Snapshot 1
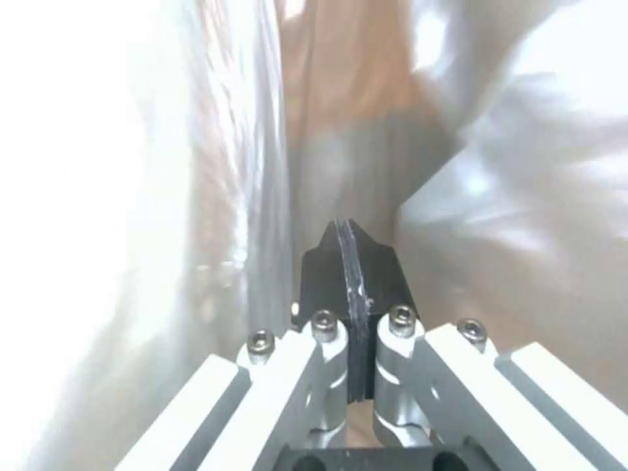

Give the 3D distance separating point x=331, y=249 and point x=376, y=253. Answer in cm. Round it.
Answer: 2cm
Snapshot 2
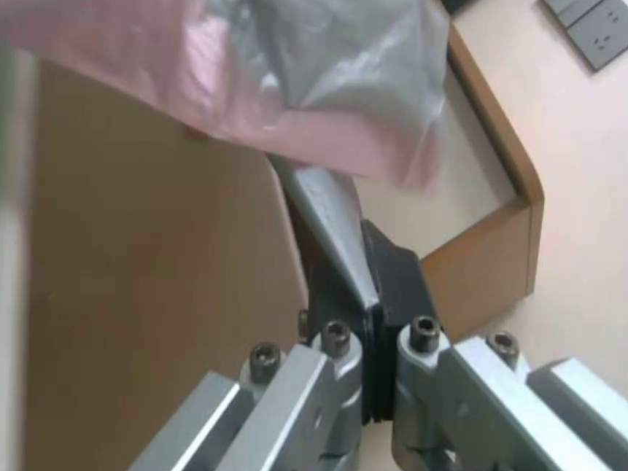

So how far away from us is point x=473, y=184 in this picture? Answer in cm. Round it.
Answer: 35cm
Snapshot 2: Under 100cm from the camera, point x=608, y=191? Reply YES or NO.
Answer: YES
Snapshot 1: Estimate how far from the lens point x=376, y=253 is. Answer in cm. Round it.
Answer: 12cm
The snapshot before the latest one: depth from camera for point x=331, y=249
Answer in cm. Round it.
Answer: 13cm
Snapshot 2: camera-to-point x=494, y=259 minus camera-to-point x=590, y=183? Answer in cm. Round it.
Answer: -19cm
